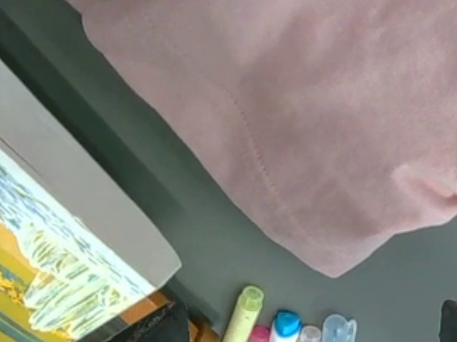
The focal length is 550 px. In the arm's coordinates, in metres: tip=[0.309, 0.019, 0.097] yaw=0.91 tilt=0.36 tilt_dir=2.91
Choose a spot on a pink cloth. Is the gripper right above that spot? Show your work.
Pink cloth: pixel (372, 70)
Going straight down, the gripper lands at: (336, 224)
Error right in the picture ≈ 0.010 m
Error up in the picture ≈ 0.054 m
Picture right, in the arm's axes = (cos(yaw), sin(yaw)) = (cos(0.91), sin(0.91)) = (0.614, 0.790)
Picture up, in the arm's axes = (-sin(yaw), cos(yaw)) = (-0.790, 0.614)
Move = error right × picture right + error up × picture up = 0.010 × (0.614, 0.790) + 0.054 × (-0.790, 0.614) = (-0.037, 0.041) m
New position = tip + move = (0.309, 0.019) + (-0.037, 0.041) = (0.272, 0.060) m
Length of the move = √((-0.037)² + 0.041²) = 0.055 m
Lined up (within 0.02 m)? 0.055 ≥ 0.02, so no
